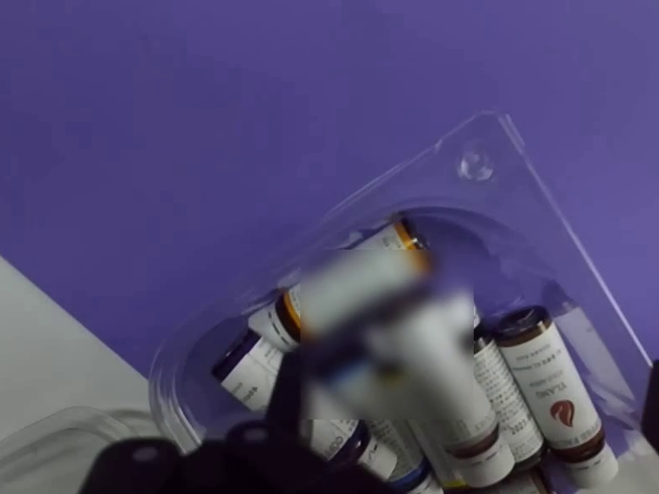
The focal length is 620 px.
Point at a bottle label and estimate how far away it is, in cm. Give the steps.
Pixel: (537, 358)
Opposite edges: (527, 402), (580, 377)
Size in the image = √((580 - 527)² + (402 - 377)²) = 59 px
Real size ≈ 2.4 cm
Distance = focal length · real size / size in the image = 620 · 2.4 / 59 = 25.2 cm
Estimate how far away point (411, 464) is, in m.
0.260
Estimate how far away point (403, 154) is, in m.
0.251
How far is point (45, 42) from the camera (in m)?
0.246
